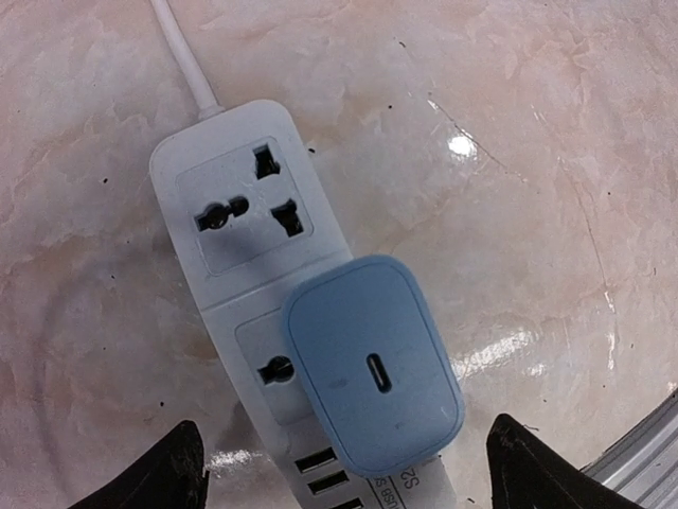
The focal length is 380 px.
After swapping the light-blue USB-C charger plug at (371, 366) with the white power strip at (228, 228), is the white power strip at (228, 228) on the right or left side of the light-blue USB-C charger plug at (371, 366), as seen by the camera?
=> right
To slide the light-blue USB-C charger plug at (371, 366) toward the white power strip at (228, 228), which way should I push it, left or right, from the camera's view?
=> left
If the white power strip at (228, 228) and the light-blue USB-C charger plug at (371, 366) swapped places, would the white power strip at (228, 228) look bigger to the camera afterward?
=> yes
